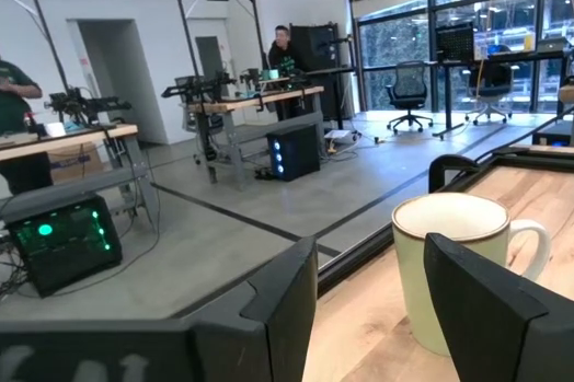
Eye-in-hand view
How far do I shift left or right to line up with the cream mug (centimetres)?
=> right by 8.9 centimetres
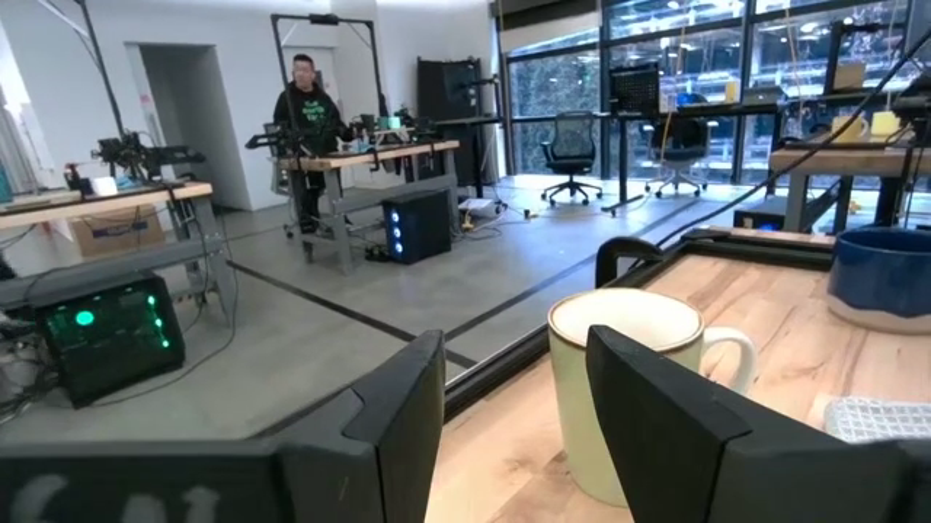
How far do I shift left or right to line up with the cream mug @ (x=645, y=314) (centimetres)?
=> right by 9.9 centimetres
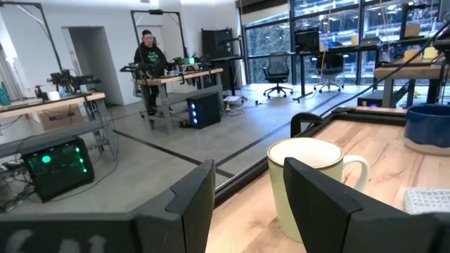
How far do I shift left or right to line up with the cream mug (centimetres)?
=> right by 10.3 centimetres
